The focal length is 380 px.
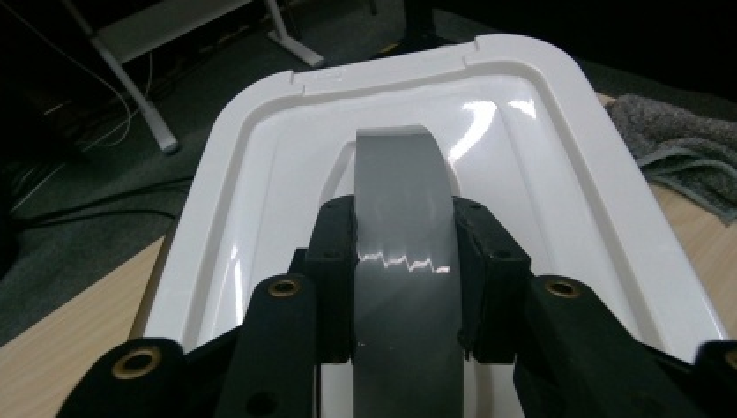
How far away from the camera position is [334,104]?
18.4 centimetres

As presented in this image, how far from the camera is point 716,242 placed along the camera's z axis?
0.294 metres

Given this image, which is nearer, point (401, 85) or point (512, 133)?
point (512, 133)

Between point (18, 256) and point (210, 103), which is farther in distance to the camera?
point (210, 103)

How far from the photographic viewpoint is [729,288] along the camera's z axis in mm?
272

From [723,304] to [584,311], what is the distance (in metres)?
0.299

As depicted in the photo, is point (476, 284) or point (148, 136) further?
point (148, 136)

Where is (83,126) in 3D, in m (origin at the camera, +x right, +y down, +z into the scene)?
(-1.397, -0.407, 1.862)

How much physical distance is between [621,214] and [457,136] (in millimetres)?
70

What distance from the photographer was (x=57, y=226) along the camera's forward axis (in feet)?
4.725

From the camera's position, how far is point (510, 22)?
49.65 inches

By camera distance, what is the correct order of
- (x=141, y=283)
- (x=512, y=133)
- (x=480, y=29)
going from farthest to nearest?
(x=480, y=29), (x=141, y=283), (x=512, y=133)

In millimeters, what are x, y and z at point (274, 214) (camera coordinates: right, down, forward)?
(-38, 2, 155)

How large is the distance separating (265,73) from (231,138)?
186.0cm

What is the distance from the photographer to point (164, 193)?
4.744ft

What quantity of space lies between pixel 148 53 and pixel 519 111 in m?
2.145

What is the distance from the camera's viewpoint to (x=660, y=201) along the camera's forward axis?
0.324m

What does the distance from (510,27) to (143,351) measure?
1.463 metres

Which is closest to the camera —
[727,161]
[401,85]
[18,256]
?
[401,85]

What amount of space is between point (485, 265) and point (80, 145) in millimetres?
2192

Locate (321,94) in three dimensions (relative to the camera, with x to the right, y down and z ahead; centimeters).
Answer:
(-2.2, -5.4, 18.2)

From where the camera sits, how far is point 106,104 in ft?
6.096

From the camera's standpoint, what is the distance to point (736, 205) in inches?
11.80
